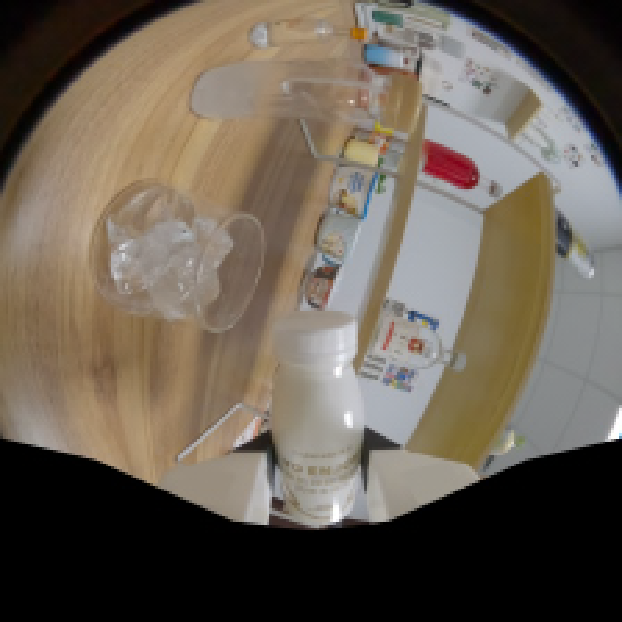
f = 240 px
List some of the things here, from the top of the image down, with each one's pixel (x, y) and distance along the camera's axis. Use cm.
1. red bottle: [448, 165]; 16.9 cm
2. wooden shelf: [404, 190]; 16.3 cm
3. clear glass with ice: [154, 254]; 9.0 cm
4. clear glass bottle: [401, 340]; 18.7 cm

